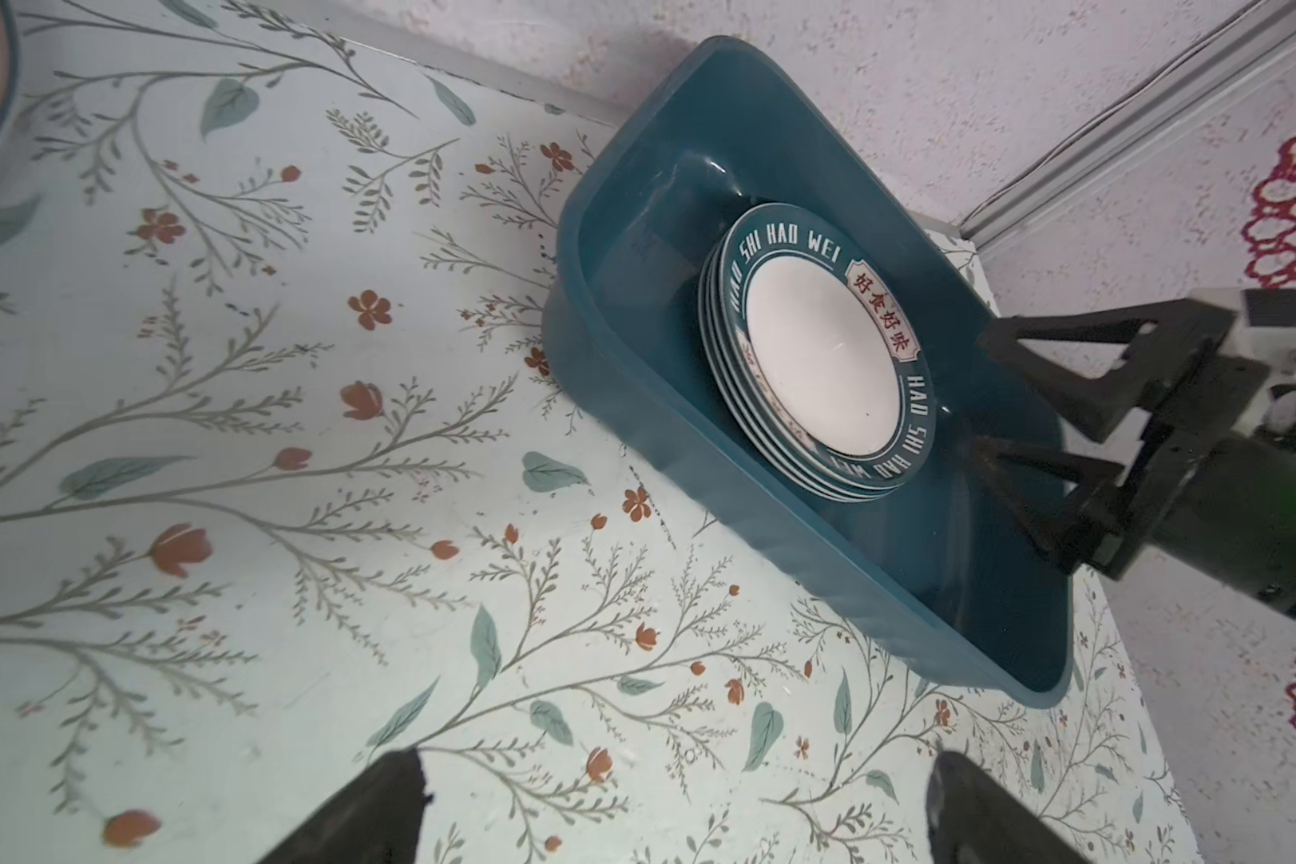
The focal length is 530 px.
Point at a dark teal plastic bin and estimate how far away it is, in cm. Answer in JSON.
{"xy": [922, 564], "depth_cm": 37.3}
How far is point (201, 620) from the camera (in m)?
0.171
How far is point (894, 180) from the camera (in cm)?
54.2
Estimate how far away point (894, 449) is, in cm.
33.7
